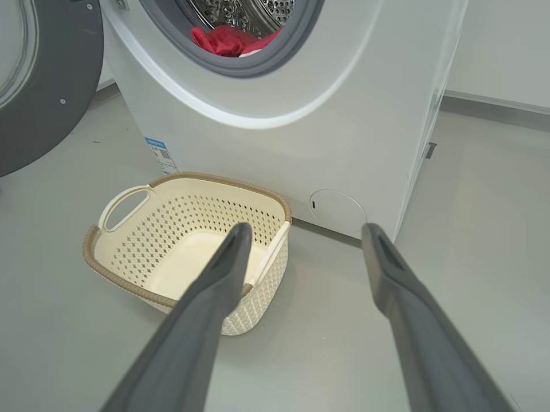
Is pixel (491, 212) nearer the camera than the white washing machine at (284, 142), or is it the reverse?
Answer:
white washing machine at (284, 142)
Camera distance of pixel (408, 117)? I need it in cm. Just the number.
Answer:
33.5
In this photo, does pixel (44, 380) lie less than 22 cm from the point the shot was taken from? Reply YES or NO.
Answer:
NO
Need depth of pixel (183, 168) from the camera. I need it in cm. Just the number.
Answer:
65.0
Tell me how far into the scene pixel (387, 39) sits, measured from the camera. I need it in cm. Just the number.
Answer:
29.8
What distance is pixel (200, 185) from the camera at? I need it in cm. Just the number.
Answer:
52.9
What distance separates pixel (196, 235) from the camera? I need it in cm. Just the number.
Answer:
58.6
